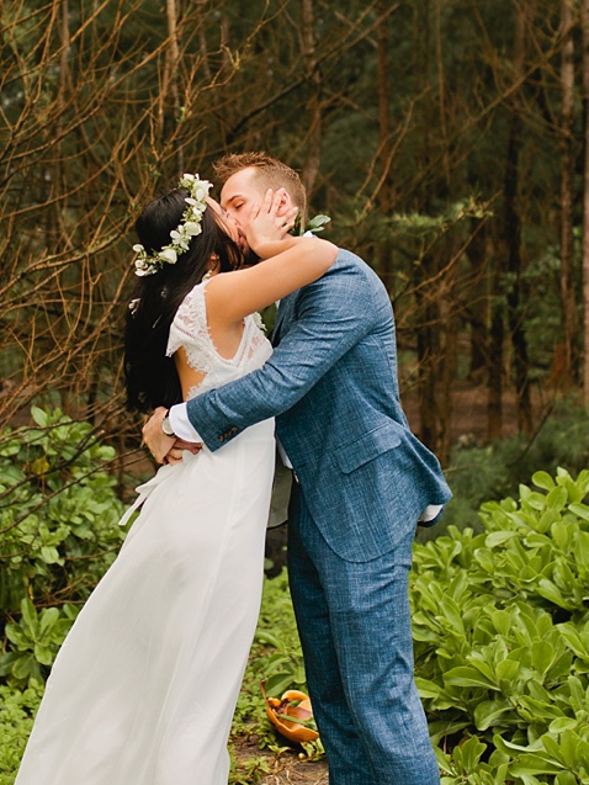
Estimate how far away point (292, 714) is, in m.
4.195
